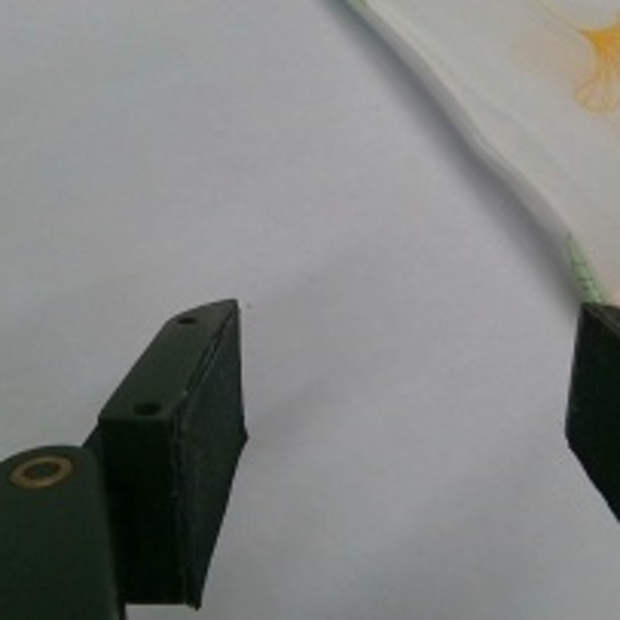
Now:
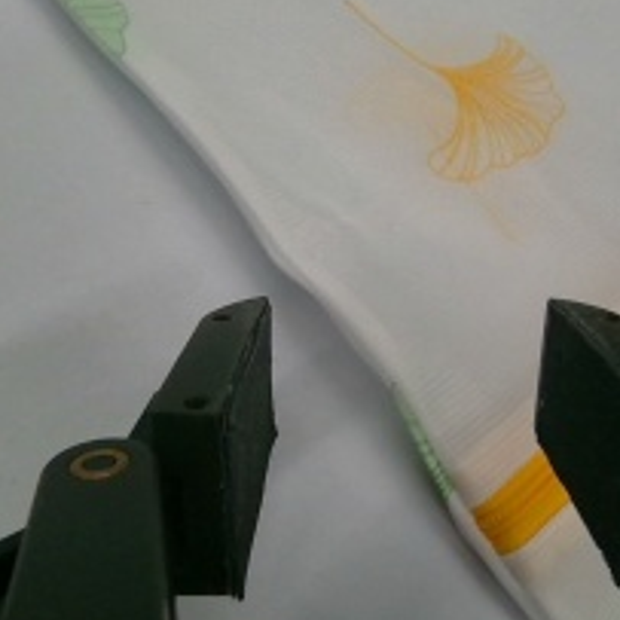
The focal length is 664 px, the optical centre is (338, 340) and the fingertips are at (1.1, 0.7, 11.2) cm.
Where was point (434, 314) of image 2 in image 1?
[587, 197]
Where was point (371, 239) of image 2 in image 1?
[540, 142]
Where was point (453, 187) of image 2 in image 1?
[593, 115]
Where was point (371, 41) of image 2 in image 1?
[529, 5]
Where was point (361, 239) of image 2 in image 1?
[536, 140]
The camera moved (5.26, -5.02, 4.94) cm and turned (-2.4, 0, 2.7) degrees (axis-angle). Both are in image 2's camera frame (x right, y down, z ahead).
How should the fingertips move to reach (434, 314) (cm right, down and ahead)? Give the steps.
Same point in image 1: (587, 197)
Lens distortion: small
With the camera's turn undone = (587, 197) rotated by (2.4, 0, -2.7) degrees = (582, 156)
Disparity in y = 156 - 314 = -158 px
Pixels from centre = 156 - 340 = -184 px
Depth = (focal length * move down - pixels from centre * move ahead) / disparity = (664 * (-5.02) - (-184) * 4.94) / (-158) = (-3333.28 - (-908.96)) / (-158) = -2424.32 / (-158) = 15.3 cm
Right of the camera = (x - centre x) * depth / focal length = (434 - 338) * 15.3 / 664 = 2.2 cm
Down from the camera = (y - centre y) * depth / focal length = (314 - 340) * 15.3 / 664 = -0.6 cm
Offset = (right, down, depth) - fingertips = (2.2, -0.6, 15.3) - (1.1, 0.7, 11.2) = (1.1, -1.3, 4.1) cm
Between the fingers? no
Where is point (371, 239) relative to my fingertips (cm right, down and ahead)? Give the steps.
Same point in image 1: (540, 142)
Lens distortion: small
With the camera's turn undone = (540, 142) rotated by (2.4, 0, -2.7) degrees = (532, 102)
Disparity in x = 532 - 371 = 161 px
Pixels from centre = 532 - 338 = 194 px
Depth = (focal length * move right - pixels from centre * move ahead) / disparity = (664 * 5.26 - 194 * 4.94) / 161 = (3492.64 - 958.36) / 161 = 2534.28 / 161 = 15.7 cm
Right of the camera = (x - centre x) * depth / focal length = (371 - 338) * 15.7 / 664 = 0.8 cm
Down from the camera = (y - centre y) * depth / focal length = (239 - 340) * 15.7 / 664 = -2.4 cm
Offset = (right, down, depth) - fingertips = (0.8, -2.4, 15.7) - (1.1, 0.7, 11.2) = (-0.3, -3.1, 4.5) cm
Between the fingers? no
